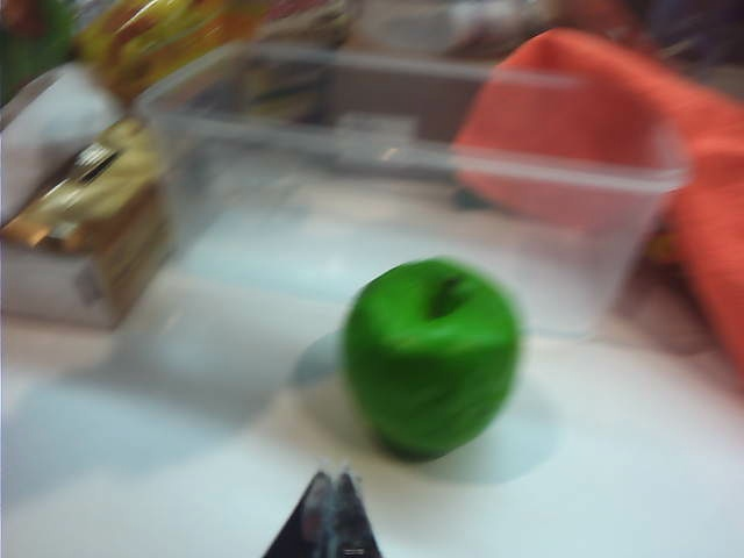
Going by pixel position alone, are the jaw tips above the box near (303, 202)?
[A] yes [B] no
[B] no

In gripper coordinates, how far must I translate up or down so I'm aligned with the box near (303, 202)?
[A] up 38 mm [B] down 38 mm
[B] down 38 mm

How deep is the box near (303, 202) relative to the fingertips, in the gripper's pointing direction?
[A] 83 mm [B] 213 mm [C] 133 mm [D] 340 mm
[B] 213 mm

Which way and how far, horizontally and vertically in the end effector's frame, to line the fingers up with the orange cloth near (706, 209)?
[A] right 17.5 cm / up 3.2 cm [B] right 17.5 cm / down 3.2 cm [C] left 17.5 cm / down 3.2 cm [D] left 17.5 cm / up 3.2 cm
[B] right 17.5 cm / down 3.2 cm

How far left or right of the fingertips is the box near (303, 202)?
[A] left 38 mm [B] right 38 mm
[A] left 38 mm

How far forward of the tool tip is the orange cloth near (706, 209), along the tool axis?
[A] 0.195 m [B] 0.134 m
[A] 0.195 m

